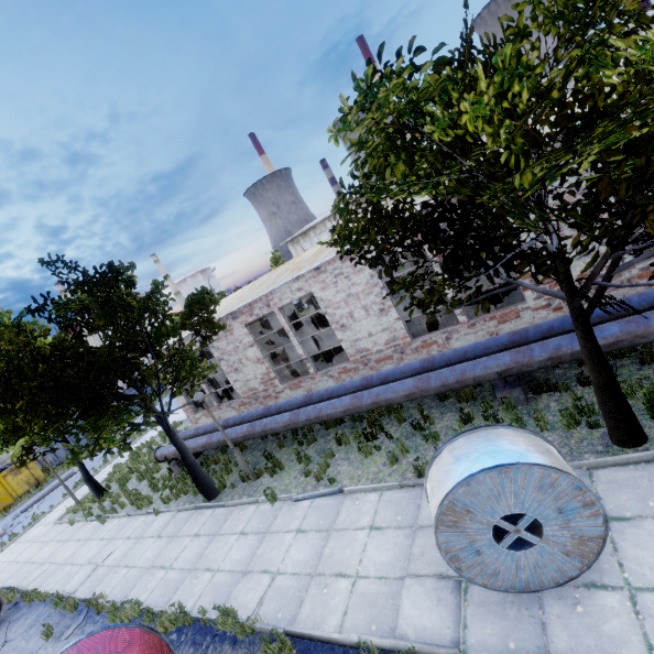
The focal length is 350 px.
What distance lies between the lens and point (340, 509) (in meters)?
8.23

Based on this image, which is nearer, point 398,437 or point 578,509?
point 578,509

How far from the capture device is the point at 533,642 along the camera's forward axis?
4379mm

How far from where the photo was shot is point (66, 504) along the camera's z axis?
64.7 ft

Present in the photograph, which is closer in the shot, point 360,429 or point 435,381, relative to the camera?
point 435,381

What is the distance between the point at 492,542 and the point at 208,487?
9.62 meters

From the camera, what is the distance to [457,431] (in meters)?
8.19

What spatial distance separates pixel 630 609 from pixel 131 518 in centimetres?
1526

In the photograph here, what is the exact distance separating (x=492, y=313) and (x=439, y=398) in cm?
331

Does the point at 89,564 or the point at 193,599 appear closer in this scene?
the point at 193,599

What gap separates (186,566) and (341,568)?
494 centimetres

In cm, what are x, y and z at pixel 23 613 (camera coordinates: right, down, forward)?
(-977, 925, 1114)

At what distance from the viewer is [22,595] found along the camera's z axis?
38.6 ft

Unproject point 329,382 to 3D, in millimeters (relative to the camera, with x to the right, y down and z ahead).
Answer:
(104, 2307, 14454)

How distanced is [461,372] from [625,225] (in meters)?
5.58

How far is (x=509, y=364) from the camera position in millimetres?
8068

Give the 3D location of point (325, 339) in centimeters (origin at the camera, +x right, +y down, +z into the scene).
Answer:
(-13, 90, 2381)

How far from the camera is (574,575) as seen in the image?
185 inches

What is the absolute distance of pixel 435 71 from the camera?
4380mm

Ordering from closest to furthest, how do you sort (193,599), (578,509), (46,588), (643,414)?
1. (578,509)
2. (643,414)
3. (193,599)
4. (46,588)

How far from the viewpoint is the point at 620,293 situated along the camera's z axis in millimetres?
9585

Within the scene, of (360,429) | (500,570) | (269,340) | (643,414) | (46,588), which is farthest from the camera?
(269,340)

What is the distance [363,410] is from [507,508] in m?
5.74
